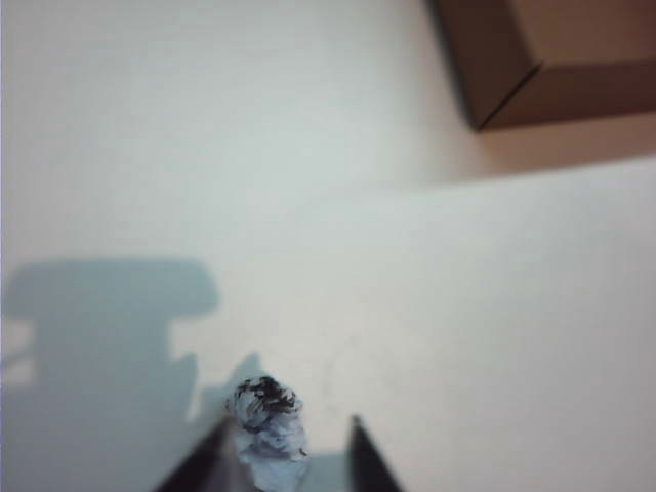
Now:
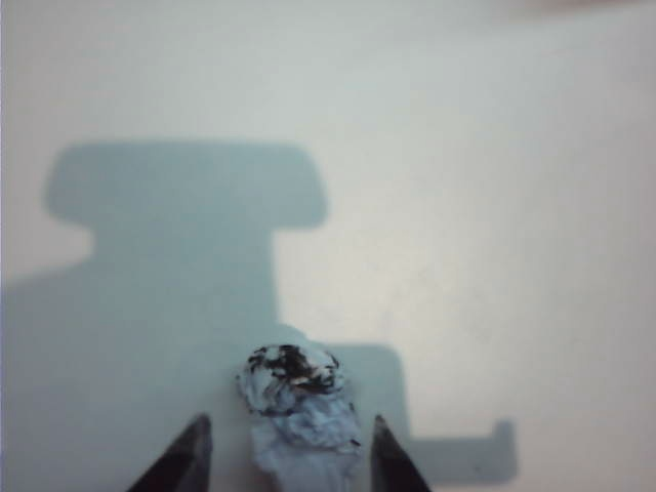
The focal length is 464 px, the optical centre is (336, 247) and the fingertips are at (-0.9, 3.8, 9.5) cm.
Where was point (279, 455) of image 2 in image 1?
[250, 461]
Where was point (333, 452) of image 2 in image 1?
[287, 460]
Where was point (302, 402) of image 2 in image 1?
[270, 420]
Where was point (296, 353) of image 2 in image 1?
[272, 381]
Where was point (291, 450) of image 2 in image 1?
[257, 458]
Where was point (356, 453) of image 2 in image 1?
[303, 461]
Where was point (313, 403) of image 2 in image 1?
[277, 420]
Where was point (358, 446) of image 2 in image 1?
[305, 456]
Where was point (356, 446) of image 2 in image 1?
[303, 456]
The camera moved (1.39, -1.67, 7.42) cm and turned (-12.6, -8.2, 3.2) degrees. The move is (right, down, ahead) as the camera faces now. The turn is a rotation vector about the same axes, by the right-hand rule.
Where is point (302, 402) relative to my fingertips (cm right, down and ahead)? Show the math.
Same point in image 1: (270, 420)
Lens distortion: small
Without the rotation = (270, 420) rotated by (12.6, 8.2, -3.2) degrees = (345, 311)
Parallax in y = 311 - 402 = -91 px
Pixels from centre = 311 - 247 = 64 px
Depth = (focal length * move down - pixels from centre * move ahead) / parallax = (464 * (-1.67) - 64 * 7.42) / (-91) = (-774.88 - 474.88) / (-91) = -1249.76 / (-91) = 13.7 cm
Right of the camera = (x - centre x) * depth / focal length = (302 - 336) * 13.7 / 464 = -1.0 cm
Down from the camera = (y - centre y) * depth / focal length = (402 - 247) * 13.7 / 464 = 4.6 cm
Offset = (right, down, depth) - fingertips = (-1.0, 4.6, 13.7) - (-0.9, 3.8, 9.5) = (-0.1, 0.8, 4.2) cm
Would the fingertips close on that exact spot? no
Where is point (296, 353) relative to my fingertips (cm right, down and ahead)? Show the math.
Same point in image 1: (272, 381)
Lens distortion: small
Without the rotation = (272, 381) rotated by (12.6, 8.2, -3.2) degrees = (345, 276)
Parallax in y = 276 - 353 = -77 px
Pixels from centre = 276 - 247 = 29 px
Depth = (focal length * move down - pixels from centre * move ahead) / parallax = (464 * (-1.67) - 29 * 7.42) / (-77) = (-774.88 - 215.18) / (-77) = -990.06 / (-77) = 12.9 cm
Right of the camera = (x - centre x) * depth / focal length = (296 - 336) * 12.9 / 464 = -1.1 cm
Down from the camera = (y - centre y) * depth / focal length = (353 - 247) * 12.9 / 464 = 2.9 cm
Offset = (right, down, depth) - fingertips = (-1.1, 2.9, 12.9) - (-0.9, 3.8, 9.5) = (-0.2, -0.9, 3.4) cm
Would the fingertips close on that exact spot? no
